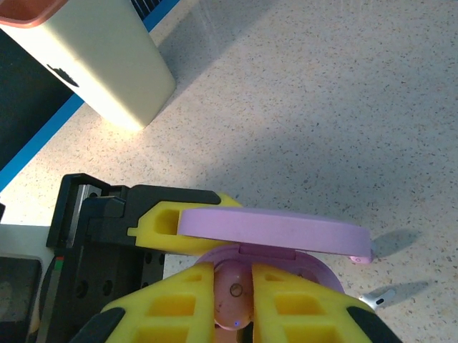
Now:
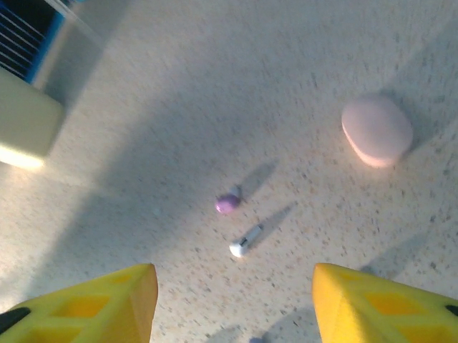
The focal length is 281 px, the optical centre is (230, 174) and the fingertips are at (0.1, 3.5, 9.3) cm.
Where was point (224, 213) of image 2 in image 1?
[353, 262]
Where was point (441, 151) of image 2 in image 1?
out of view
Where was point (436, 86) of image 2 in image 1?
out of view
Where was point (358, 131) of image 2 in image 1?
out of view
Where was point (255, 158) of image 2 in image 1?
[396, 222]
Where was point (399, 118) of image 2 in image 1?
out of view
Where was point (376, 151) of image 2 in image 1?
out of view
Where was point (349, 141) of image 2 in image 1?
out of view
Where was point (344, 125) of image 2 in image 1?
out of view
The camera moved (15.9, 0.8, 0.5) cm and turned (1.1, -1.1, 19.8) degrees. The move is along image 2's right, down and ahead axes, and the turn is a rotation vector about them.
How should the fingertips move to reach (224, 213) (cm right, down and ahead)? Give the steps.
Same point in image 1: (353, 262)
Lens distortion: small
Corrected for the turn = (353, 262) rotated by (-1.1, 1.1, -19.8) degrees = (384, 220)
Disparity in x = 384 - 224 = 160 px
Pixels from centre = 384 - 230 = 154 px
Depth = (focal length · move right - pixels from centre · move ahead) / disparity = (281 · 15.9 - 154 · 0.5) / 160 = (4467.9 - 77) / 160 = 4390.9 / 160 = 27.4 cm
Right of the camera = (x - centre x) · depth / focal length = (224 - 230) · 27.4 / 281 = -0.6 cm
Down from the camera = (y - centre y) · depth / focal length = (213 - 174) · 27.4 / 281 = 3.8 cm
From the fingertips = (right, down, depth) - fingertips = (-0.6, 3.8, 27.4) - (0.1, 3.5, 9.3) = (-0.7, 0.3, 18.1) cm
Between the fingers? no
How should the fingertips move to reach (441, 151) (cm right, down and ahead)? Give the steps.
Same point in image 1: out of view, so can't triangulate
Estimated depth ≈ 20.7 cm
Right of the camera ≈ 15.8 cm
Down from the camera ≈ -1.7 cm
From the fingertips = (right, down, depth) - fingertips = (15.8, -1.7, 20.7) - (0.1, 3.5, 9.3) = (15.7, -5.2, 11.4) cm
Between the fingers? no
